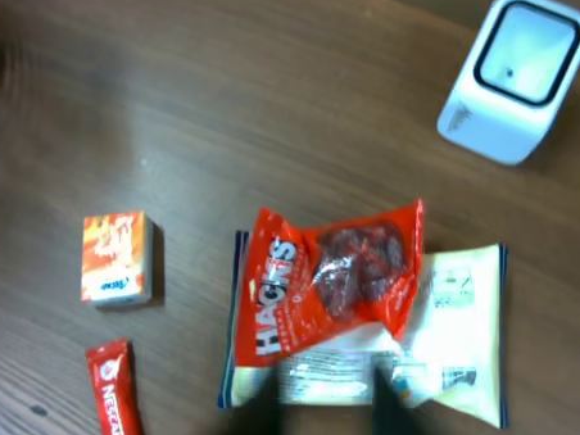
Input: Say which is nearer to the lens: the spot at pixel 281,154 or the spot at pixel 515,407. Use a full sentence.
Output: Comparing the spot at pixel 281,154 and the spot at pixel 515,407, the smaller distance from the camera belongs to the spot at pixel 515,407.
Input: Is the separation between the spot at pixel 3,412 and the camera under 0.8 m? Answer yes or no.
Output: Yes
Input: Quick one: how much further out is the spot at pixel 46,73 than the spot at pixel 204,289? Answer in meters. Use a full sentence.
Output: Along the depth axis, the spot at pixel 46,73 lies beyond the spot at pixel 204,289 by 0.086 m.
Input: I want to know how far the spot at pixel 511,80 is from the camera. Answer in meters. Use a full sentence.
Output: In camera coordinates, the spot at pixel 511,80 has a depth of 0.340 m.
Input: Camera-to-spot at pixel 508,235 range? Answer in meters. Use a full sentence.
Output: Looking through the camera, the spot at pixel 508,235 is about 0.364 m away.
